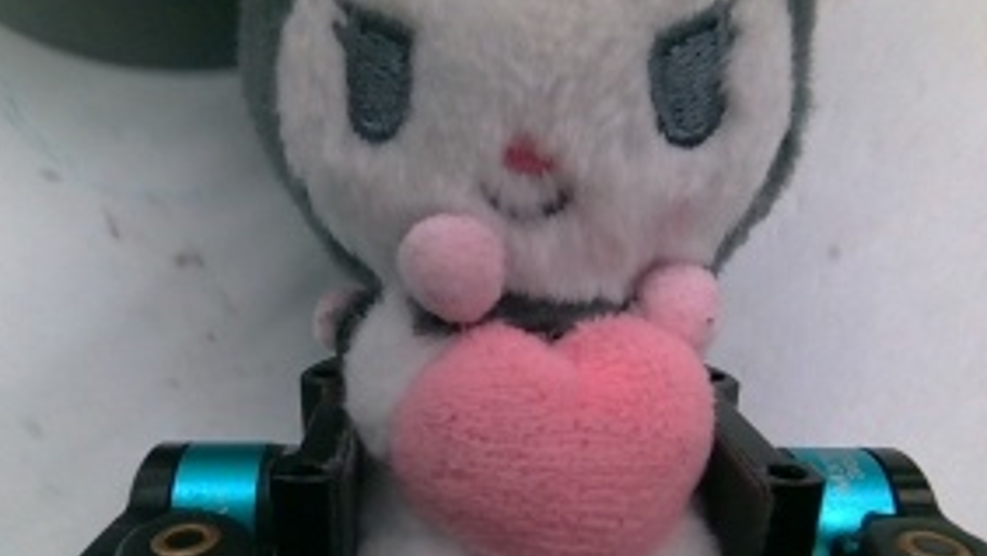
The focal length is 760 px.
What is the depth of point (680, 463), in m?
0.057
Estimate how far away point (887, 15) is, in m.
0.130
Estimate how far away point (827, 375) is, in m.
0.128
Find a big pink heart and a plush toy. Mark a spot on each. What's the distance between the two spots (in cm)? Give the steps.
Big pink heart: pixel (547, 431), depth ≈ 5.4 cm
Plush toy: pixel (526, 113), depth ≈ 5.5 cm
Gap in the image plane ≈ 2.3 cm
Depth gap = 5.5 - 5.4 = 0.1 cm
Straight-line distance = √(gap in the image plane² + depth gap²) = √(2.3² + 0.1²) = 2.3 cm
